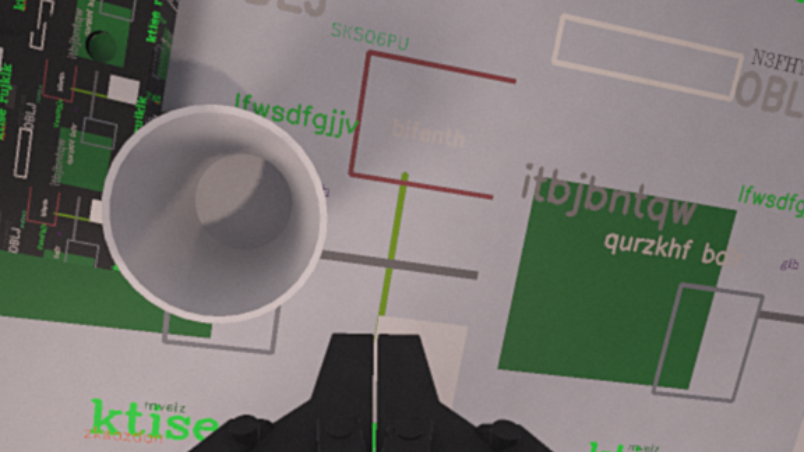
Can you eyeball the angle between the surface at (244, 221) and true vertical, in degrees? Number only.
90
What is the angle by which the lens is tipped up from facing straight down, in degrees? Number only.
13
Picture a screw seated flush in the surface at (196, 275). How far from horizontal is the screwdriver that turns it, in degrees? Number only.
8
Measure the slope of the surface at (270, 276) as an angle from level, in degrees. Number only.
82
